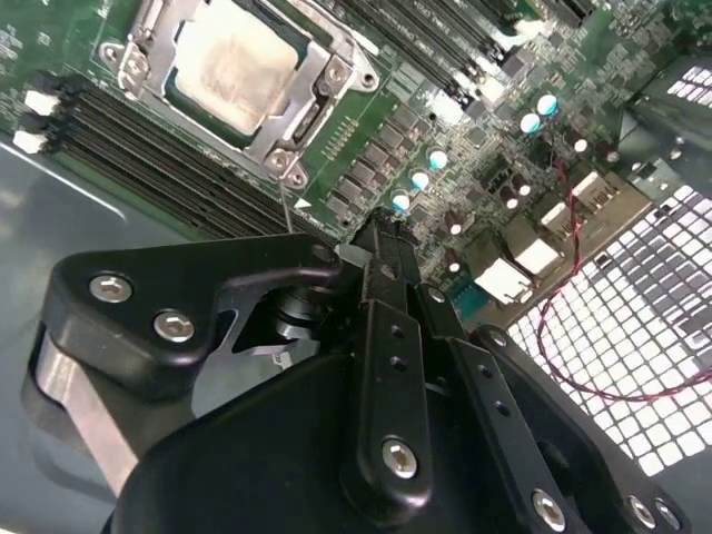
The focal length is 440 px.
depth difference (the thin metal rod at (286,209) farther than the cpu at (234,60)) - 0.041 meters
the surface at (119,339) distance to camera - 0.064 meters
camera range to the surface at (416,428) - 0.069 meters
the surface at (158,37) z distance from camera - 0.174 meters
